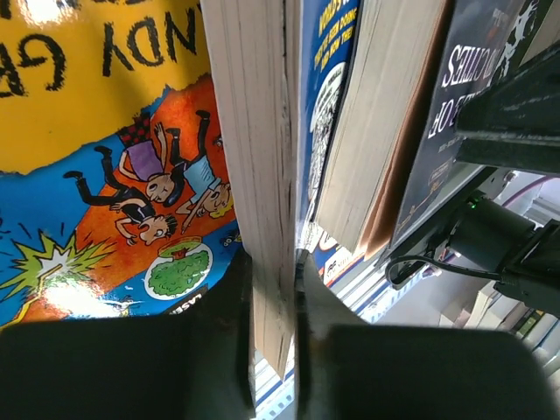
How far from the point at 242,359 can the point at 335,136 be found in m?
0.075

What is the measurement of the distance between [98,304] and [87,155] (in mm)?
55

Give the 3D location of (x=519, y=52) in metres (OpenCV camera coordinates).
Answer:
(0.187, -0.126, 0.265)

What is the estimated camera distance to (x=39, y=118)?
75 mm

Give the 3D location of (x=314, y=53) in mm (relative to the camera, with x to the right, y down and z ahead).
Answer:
(8, -38, 82)

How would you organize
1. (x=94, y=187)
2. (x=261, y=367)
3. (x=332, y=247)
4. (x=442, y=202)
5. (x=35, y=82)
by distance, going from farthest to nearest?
(x=442, y=202), (x=261, y=367), (x=332, y=247), (x=94, y=187), (x=35, y=82)

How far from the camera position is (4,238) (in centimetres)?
8.4

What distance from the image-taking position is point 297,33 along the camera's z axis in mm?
73

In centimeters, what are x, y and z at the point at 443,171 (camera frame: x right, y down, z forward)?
(8.5, -2.2, 17.7)

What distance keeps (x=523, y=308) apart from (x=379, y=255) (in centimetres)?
45.3

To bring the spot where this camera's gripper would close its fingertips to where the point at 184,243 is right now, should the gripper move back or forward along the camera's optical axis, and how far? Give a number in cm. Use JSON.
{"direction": "back", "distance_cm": 2.3}

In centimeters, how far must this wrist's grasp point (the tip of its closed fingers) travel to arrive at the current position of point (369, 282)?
19.8

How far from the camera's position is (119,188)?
9.7 centimetres

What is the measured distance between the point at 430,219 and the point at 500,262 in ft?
0.236

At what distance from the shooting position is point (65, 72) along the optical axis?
0.242 feet

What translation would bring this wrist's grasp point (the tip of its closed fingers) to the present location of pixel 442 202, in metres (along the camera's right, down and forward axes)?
(0.157, -0.030, 0.177)

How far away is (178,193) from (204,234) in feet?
0.078

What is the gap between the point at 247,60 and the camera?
79mm

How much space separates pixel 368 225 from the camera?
13.7 centimetres

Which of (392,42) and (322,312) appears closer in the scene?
(322,312)

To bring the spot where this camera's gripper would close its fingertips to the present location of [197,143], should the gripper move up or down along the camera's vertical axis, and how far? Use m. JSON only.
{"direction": "up", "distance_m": 0.041}

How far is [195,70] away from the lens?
93mm

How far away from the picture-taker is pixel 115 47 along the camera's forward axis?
78 millimetres

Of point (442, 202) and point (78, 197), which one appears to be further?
point (442, 202)

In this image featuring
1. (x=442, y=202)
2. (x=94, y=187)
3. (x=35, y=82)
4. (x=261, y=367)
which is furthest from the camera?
(x=442, y=202)

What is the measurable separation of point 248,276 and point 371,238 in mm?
62

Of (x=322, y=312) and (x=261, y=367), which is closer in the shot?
(x=322, y=312)
